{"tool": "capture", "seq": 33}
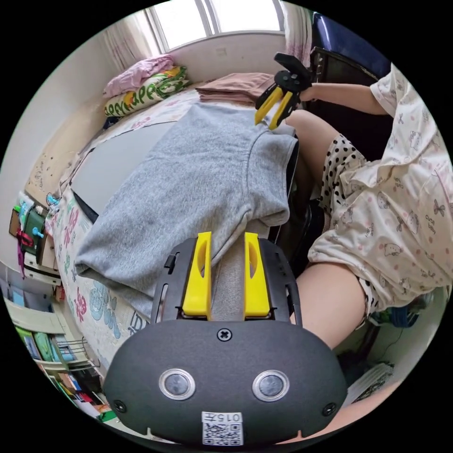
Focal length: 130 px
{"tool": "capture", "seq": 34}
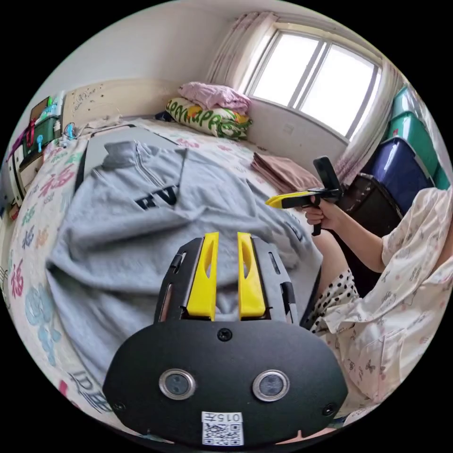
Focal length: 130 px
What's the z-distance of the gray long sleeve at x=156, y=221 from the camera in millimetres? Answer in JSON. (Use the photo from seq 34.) {"value_mm": 209}
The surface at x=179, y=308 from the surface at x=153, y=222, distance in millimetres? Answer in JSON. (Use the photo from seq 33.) {"value_mm": 187}
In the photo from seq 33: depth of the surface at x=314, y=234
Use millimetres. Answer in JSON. {"value_mm": 353}
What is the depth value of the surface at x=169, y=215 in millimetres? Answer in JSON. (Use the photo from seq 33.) {"value_mm": 208}
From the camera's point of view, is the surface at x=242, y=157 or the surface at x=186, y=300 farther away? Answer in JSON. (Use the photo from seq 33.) {"value": "surface at x=242, y=157"}
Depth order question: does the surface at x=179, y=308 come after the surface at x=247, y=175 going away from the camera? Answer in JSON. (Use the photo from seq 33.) {"value": false}
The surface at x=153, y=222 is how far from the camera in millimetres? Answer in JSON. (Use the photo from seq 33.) {"value_mm": 208}
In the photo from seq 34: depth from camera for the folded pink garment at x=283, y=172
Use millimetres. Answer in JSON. {"value_mm": 583}
